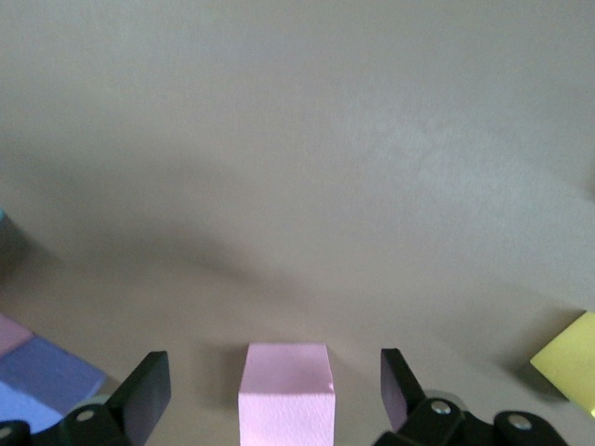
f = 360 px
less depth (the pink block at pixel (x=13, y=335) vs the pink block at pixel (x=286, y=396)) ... pink block at pixel (x=286, y=396)
